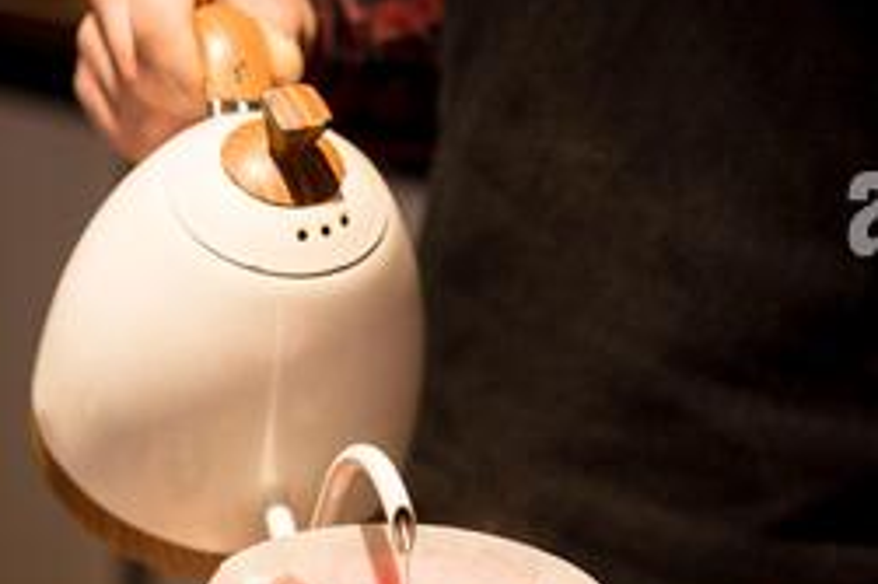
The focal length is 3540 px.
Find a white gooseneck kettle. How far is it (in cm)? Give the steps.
Position in the image: (229, 319)
Endpoints: (152, 564), (306, 89)
Size in the image = √((306 − 152)² + (564 − 89)²) = 499 px
Real size ≈ 17.5 cm
Distance = focal length × real size ÷ size in the image = 3540 × 17.5 ÷ 499 = 124.1 cm
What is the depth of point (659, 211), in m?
1.48
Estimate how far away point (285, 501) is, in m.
1.25
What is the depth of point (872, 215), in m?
1.43
